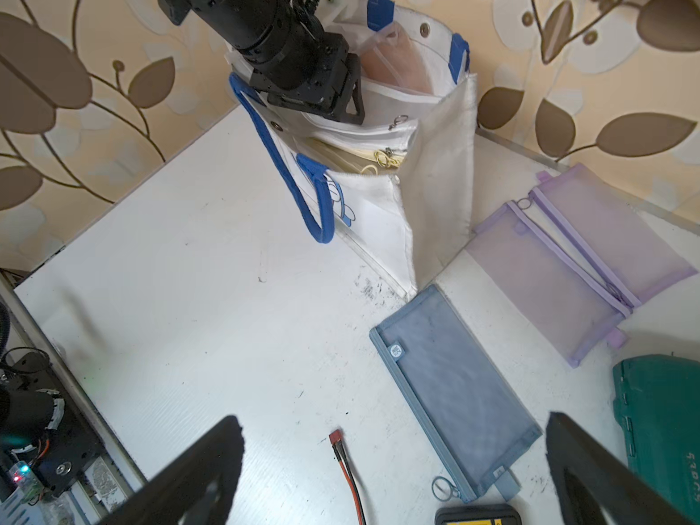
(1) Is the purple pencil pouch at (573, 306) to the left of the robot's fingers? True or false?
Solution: false
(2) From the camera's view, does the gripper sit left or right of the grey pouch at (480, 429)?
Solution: left
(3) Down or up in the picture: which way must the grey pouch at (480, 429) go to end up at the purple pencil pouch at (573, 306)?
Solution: up
